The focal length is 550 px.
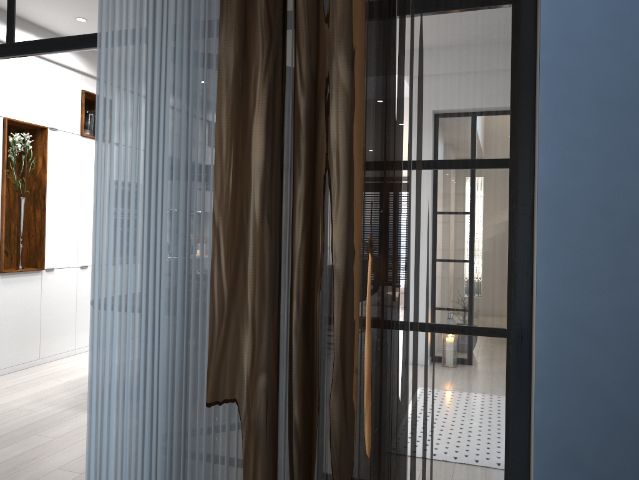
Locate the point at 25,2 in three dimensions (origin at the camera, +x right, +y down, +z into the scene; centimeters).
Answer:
(-121, -92, 228)

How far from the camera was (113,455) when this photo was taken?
179cm

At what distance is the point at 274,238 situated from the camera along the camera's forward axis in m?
1.55

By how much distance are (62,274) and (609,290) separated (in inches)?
216

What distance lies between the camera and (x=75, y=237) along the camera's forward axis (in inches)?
236

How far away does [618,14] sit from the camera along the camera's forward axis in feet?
5.56

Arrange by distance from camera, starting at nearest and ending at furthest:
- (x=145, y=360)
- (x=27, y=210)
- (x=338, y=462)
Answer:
(x=338, y=462)
(x=145, y=360)
(x=27, y=210)

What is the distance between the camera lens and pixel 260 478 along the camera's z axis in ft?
4.98

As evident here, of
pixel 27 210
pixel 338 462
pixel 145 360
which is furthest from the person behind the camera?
pixel 27 210

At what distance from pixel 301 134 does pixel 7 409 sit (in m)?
3.88

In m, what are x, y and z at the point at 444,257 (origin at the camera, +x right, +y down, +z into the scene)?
(0.39, 0.10, 1.73)

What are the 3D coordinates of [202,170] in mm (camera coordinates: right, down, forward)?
(-358, -169, 1694)

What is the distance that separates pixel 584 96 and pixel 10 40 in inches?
87.2

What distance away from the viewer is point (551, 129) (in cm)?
175

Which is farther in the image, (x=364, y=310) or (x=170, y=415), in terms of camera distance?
(x=170, y=415)

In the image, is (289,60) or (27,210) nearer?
(289,60)

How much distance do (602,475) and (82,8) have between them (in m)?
2.48

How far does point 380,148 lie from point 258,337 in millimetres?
624

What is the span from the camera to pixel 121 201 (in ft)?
5.93

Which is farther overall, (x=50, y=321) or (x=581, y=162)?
(x=50, y=321)

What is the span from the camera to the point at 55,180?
18.8 ft

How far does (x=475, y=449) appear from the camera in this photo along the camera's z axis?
1.69 meters

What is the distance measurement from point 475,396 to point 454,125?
2.75 ft
